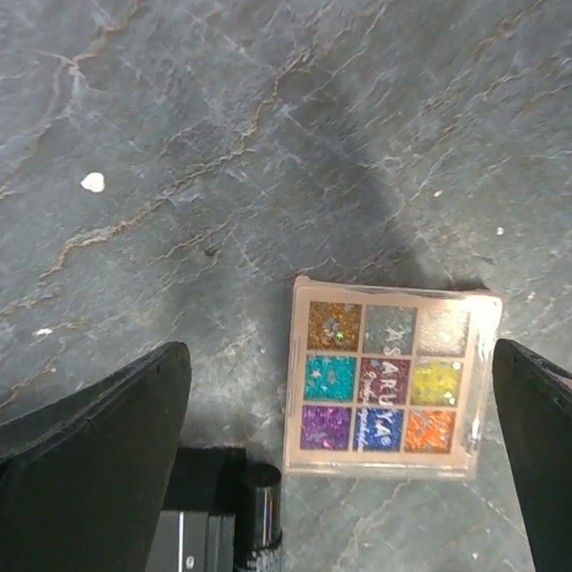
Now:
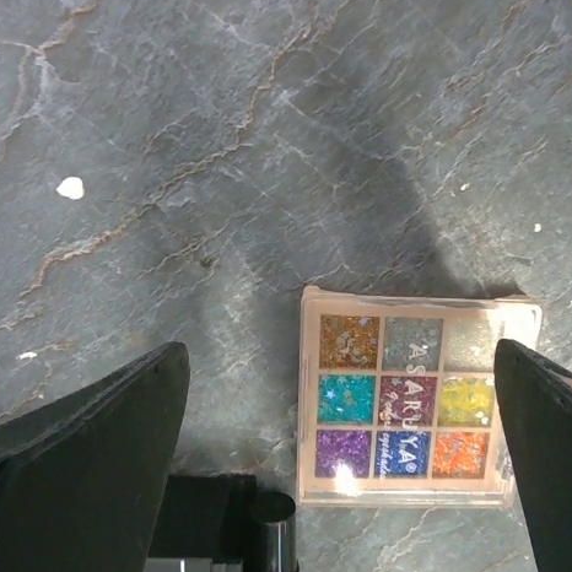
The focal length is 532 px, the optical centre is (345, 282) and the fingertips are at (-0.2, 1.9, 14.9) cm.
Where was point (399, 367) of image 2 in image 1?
[377, 350]
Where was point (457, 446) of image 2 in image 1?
[427, 423]
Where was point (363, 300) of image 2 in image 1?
[348, 288]
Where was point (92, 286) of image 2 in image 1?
[107, 270]
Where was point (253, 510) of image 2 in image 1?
[243, 478]
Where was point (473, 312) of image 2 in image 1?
[443, 302]
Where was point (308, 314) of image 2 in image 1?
[299, 301]
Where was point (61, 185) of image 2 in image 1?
[85, 180]
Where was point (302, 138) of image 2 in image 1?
[299, 146]
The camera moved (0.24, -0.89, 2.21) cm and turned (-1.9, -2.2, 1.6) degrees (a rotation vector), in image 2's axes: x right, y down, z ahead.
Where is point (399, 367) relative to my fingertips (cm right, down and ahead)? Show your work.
Match in image 1: (377, 350)
Lens distortion: small
With the camera's turn undone = (377, 350) rotated by (1.9, 2.2, -1.6) degrees = (399, 331)
Shift in y = 331 - 367 = -36 px
Pixels from centre = 331 - 282 = 49 px
Depth = (focal length · move down - pixels from centre · move ahead) / shift = (532 · (-0.89) - 49 · 2.21) / (-36) = (-473.48 - 108.29) / (-36) = -581.77 / (-36) = 16.2 cm
Right of the camera = (x - centre x) · depth / focal length = (399 - 345) · 16.2 / 532 = 1.6 cm
Down from the camera = (y - centre y) · depth / focal length = (367 - 282) · 16.2 / 532 = 2.6 cm
From the fingertips = (right, down, depth) - fingertips = (1.6, 2.6, 16.2) - (-0.2, 1.9, 14.9) = (1.8, 0.7, 1.3) cm
If I closed now, would that point be between the fingertips? maybe
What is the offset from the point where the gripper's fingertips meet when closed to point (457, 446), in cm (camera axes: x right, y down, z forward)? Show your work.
Match in image 1: (427, 423)
Lens distortion: small
With the camera's turn undone = (427, 423) rotated by (1.9, 2.2, -1.6) degrees = (451, 403)
Shift in y = 403 - 446 = -43 px
Pixels from centre = 403 - 282 = 121 px
Depth = (focal length · move down - pixels from centre · move ahead) / shift = (532 · (-0.89) - 121 · 2.21) / (-43) = (-473.48 - 267.41) / (-43) = -740.89 / (-43) = 17.2 cm
Right of the camera = (x - centre x) · depth / focal length = (457 - 345) · 17.2 / 532 = 3.6 cm
Down from the camera = (y - centre y) · depth / focal length = (446 - 282) · 17.2 / 532 = 5.3 cm
From the fingertips = (right, down, depth) - fingertips = (3.6, 5.3, 17.2) - (-0.2, 1.9, 14.9) = (3.8, 3.4, 2.3) cm
If I closed now, would that point be between the fingertips? no
